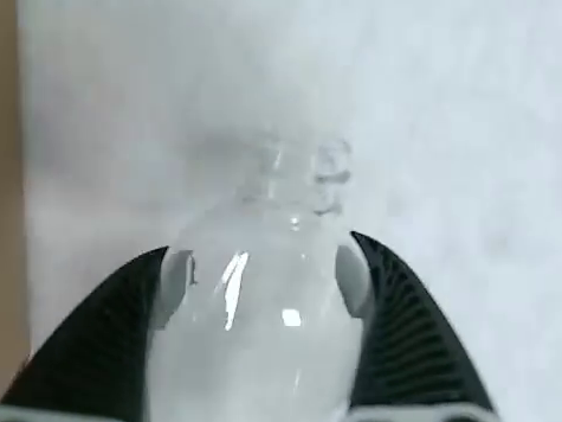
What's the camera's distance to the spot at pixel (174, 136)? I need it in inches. 5.1
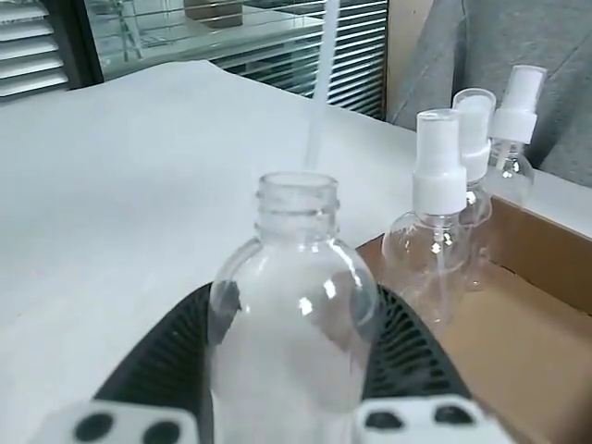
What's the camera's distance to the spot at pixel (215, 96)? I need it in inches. 25.3
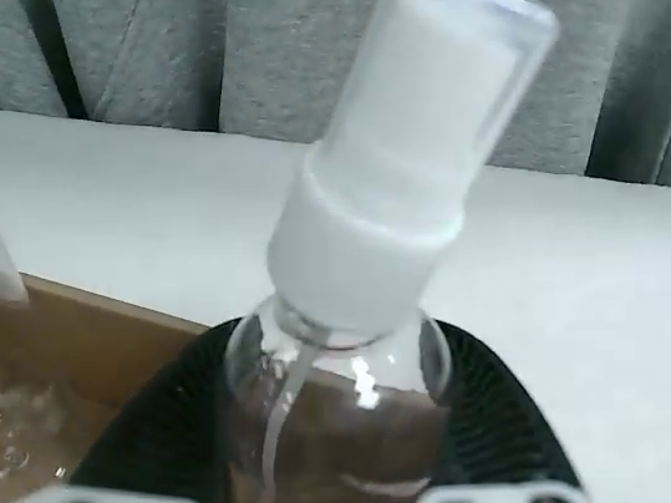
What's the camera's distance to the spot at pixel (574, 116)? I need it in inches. 13.5
